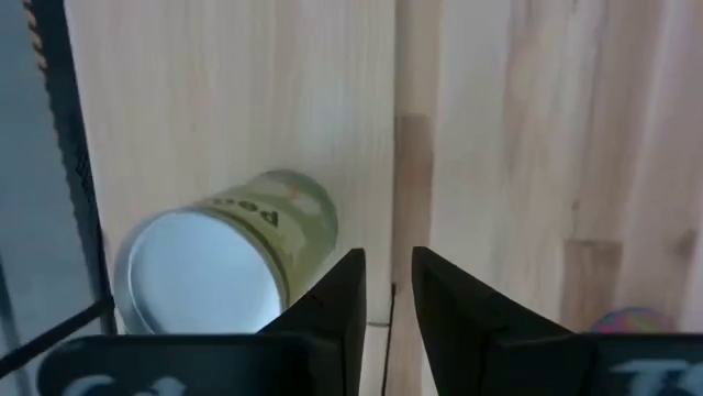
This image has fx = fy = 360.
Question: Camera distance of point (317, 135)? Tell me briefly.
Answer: Roughly 0.209 m from the viewpoint.

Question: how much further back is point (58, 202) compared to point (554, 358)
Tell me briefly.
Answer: Approximately 1.163 m.

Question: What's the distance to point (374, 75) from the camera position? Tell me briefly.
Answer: Looks like 0.198 m.

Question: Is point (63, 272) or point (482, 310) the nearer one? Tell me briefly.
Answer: I'd say point (482, 310).

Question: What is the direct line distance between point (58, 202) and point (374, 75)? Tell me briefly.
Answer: About 1.438 m, straight-line.

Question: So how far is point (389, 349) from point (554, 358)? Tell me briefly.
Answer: It comes to 0.259 m.

